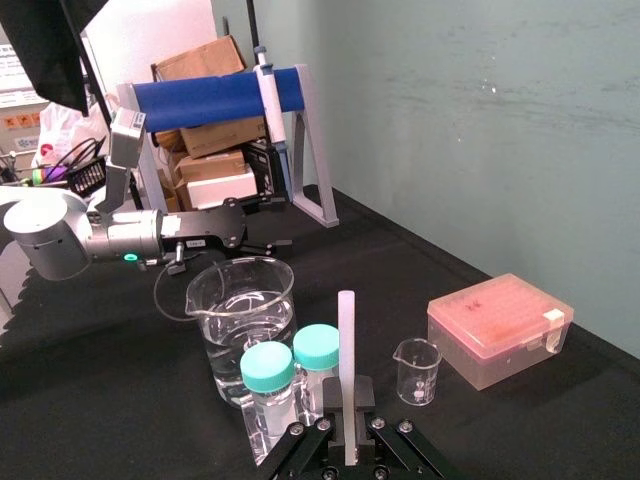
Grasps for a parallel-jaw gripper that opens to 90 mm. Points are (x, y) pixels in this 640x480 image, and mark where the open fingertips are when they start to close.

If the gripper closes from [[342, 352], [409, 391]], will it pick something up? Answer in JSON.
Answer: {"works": false, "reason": "finger_hits_object"}

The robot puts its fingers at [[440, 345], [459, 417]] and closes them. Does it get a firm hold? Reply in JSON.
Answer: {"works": false, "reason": "slips"}

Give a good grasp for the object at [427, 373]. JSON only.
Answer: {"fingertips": [[382, 372], [451, 380]]}

